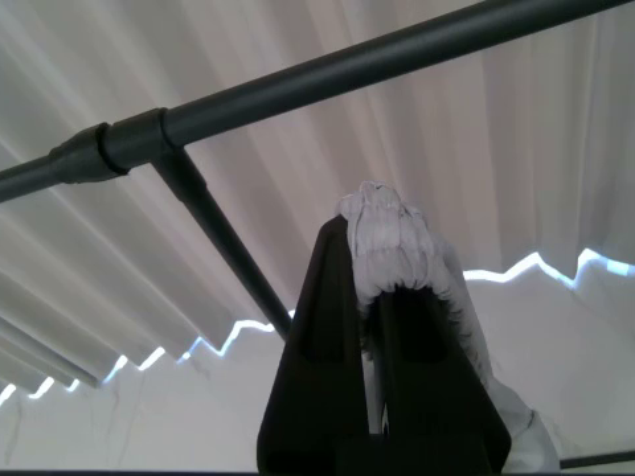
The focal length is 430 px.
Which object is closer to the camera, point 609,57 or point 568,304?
point 609,57

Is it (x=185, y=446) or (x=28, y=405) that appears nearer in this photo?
(x=185, y=446)

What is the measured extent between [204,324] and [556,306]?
1.143m

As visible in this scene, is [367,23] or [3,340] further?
[3,340]

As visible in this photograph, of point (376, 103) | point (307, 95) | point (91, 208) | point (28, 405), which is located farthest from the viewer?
point (28, 405)

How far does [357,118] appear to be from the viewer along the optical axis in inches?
39.14

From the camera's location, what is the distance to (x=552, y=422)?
3.476ft

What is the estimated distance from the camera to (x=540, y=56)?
0.897m

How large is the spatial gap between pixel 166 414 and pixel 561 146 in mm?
1452

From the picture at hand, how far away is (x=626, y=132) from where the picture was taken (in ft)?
3.314

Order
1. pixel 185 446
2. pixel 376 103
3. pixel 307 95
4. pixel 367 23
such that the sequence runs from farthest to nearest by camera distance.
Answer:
pixel 185 446 → pixel 376 103 → pixel 367 23 → pixel 307 95

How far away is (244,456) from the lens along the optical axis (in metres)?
1.275

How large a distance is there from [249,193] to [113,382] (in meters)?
1.020

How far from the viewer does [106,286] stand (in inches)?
52.48

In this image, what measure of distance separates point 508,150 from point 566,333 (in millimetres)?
566

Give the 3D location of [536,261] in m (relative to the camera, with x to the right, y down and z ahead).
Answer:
(0.700, 0.074, 1.357)

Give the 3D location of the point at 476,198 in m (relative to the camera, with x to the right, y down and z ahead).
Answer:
(0.439, -0.107, 1.172)

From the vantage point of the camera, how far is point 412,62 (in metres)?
0.204

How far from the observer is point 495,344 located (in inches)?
49.26

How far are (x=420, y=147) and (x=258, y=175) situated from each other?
1.352 ft

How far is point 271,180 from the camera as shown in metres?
1.122

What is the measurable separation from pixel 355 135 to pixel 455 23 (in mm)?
845

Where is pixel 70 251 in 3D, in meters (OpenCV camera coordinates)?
(-0.713, 0.041, 1.232)
